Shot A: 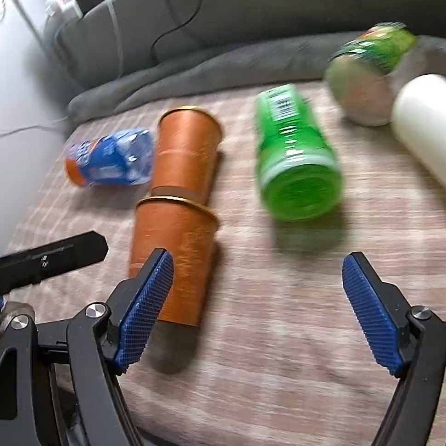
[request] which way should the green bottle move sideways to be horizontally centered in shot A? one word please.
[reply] left
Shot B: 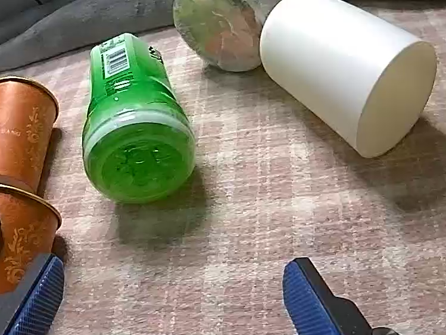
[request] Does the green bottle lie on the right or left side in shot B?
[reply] left
